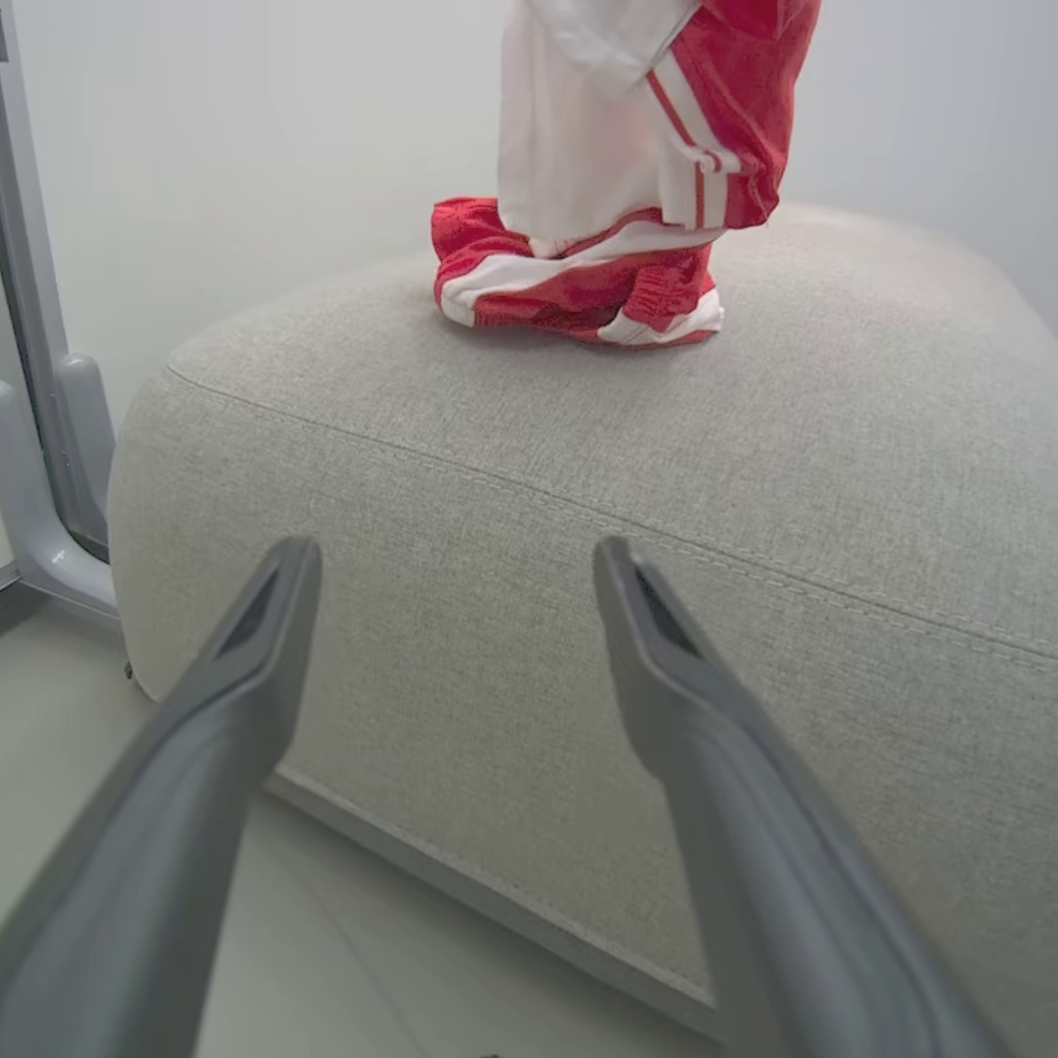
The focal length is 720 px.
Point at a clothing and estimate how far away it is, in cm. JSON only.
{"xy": [578, 285], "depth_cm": 34.4}
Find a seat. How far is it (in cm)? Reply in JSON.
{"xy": [717, 484], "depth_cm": 29.2}
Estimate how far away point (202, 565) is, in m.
0.381
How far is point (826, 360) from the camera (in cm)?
37.2
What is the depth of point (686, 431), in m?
0.314
